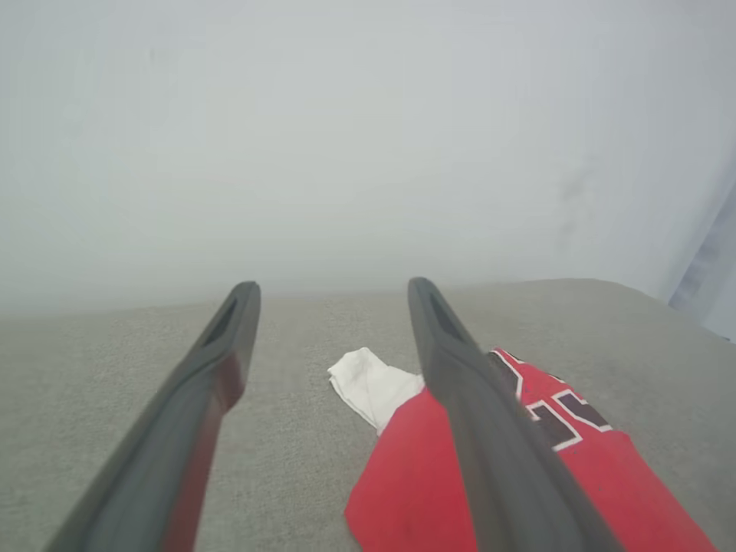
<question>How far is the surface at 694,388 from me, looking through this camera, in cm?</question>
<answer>The surface at 694,388 sits about 38.5 cm away.</answer>
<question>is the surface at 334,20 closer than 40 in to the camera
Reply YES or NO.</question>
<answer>YES</answer>
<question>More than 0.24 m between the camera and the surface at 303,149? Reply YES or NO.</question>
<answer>YES</answer>
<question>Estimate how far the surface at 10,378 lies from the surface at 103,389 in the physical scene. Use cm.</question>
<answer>Approximately 8.0 cm.</answer>
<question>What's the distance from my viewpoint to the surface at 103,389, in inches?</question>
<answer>It's roughly 11.1 in from the lens.</answer>
